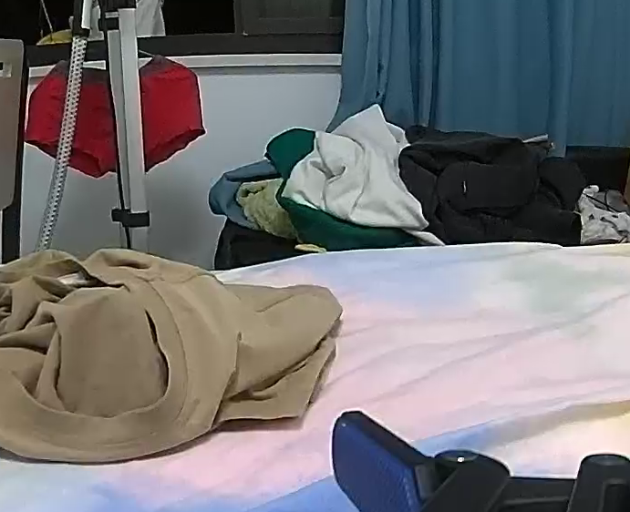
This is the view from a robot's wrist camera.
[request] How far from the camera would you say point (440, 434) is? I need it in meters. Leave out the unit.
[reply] 0.45
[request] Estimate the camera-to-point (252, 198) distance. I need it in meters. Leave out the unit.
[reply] 1.55
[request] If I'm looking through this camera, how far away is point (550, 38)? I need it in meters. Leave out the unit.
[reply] 1.73
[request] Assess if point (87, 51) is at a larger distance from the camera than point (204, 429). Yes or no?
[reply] yes
